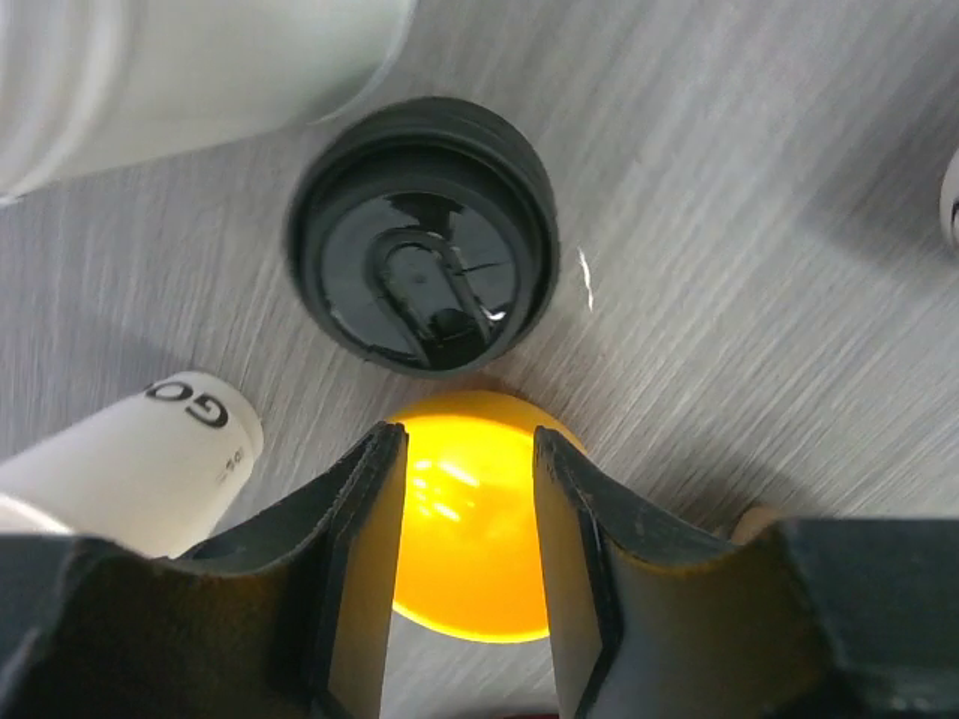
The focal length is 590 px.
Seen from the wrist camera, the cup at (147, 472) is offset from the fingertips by 12 centimetres to the left.
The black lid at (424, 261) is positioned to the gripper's left.
